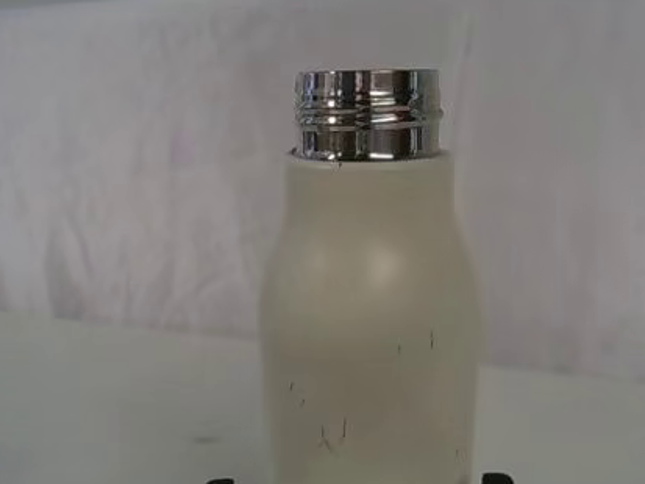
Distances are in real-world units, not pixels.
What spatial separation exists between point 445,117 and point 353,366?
39.8 centimetres

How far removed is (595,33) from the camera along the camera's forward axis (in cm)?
47.2

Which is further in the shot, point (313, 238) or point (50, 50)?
point (50, 50)

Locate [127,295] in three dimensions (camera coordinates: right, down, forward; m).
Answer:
(-0.212, 0.059, 0.669)

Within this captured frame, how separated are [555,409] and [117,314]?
468mm

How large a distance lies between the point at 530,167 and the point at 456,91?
0.09 meters

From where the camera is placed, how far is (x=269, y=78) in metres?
0.56

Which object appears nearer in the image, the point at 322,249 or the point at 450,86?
the point at 322,249

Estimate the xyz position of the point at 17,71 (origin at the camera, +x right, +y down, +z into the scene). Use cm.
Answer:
(-30.9, -17.2, 64.4)

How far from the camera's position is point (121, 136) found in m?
0.62

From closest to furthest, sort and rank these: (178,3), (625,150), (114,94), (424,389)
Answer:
1. (424,389)
2. (625,150)
3. (178,3)
4. (114,94)

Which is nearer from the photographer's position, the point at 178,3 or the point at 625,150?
the point at 625,150

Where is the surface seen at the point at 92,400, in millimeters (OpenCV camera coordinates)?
(-177, 122, 467)

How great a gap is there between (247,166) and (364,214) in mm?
440

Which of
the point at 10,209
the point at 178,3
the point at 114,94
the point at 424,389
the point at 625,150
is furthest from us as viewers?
the point at 10,209

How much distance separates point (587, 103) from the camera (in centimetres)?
48.3

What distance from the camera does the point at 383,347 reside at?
6.02 inches

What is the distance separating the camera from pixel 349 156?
16.0cm

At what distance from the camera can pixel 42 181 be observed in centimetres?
66.6

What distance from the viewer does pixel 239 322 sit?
630 mm

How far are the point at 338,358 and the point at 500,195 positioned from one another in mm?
396

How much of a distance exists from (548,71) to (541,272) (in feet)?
0.53

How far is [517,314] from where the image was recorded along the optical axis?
53.5 centimetres
